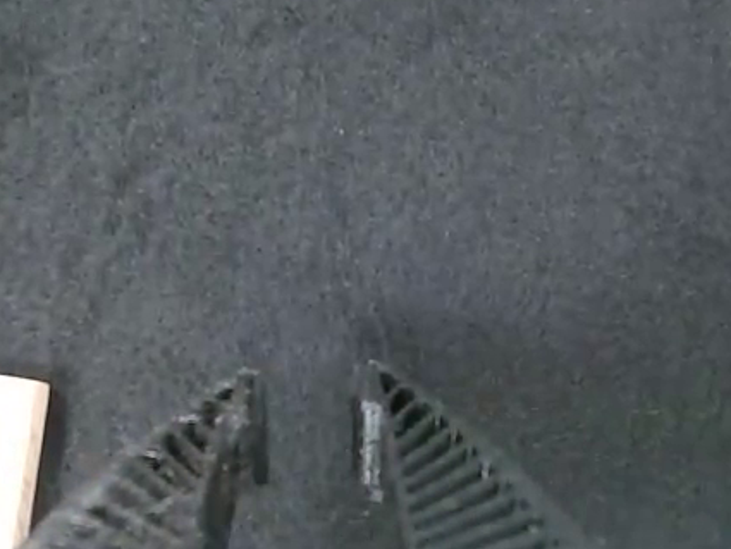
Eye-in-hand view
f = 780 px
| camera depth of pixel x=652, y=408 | 16.0 cm |
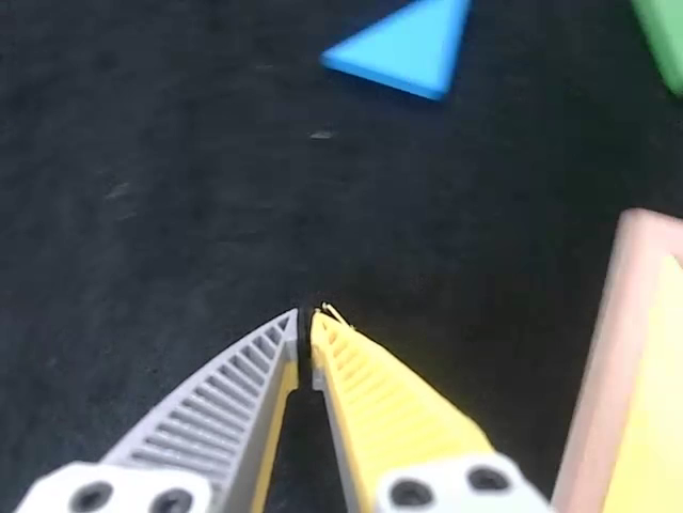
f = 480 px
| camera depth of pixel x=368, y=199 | 14.4 cm |
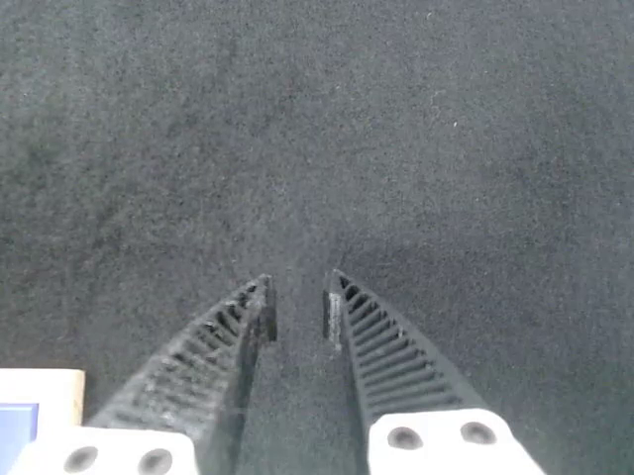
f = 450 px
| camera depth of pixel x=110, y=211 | 16.4 cm |
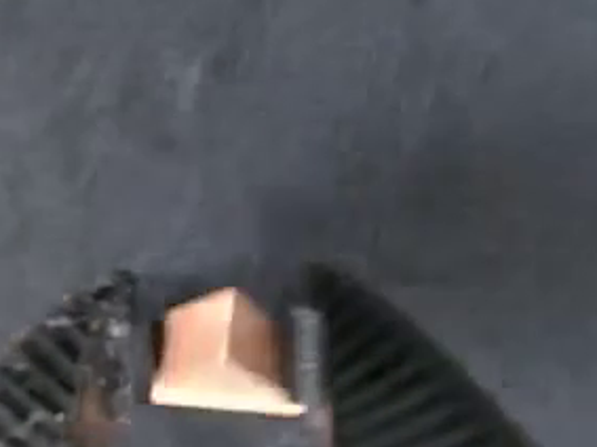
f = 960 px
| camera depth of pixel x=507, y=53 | 12.7 cm |
